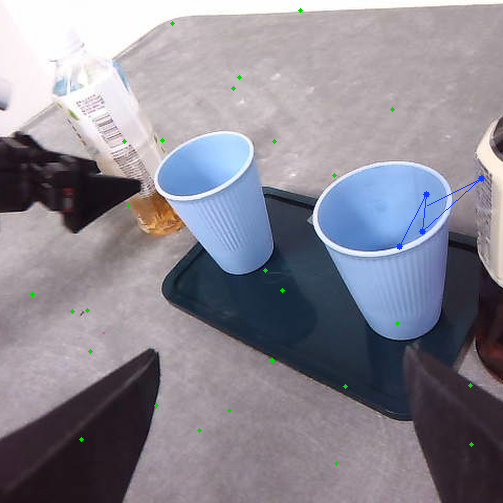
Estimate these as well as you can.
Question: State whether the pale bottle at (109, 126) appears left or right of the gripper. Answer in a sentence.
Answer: Aligning the TCP with the pale bottle at (109, 126) requires a shift to the left.

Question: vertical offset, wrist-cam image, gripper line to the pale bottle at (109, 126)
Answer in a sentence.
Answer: The end-effector-frame vertical offset from the gripper line to the pale bottle at (109, 126) comes out to 2.7 centimeters up.

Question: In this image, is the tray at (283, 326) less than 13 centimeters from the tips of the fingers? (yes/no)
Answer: no

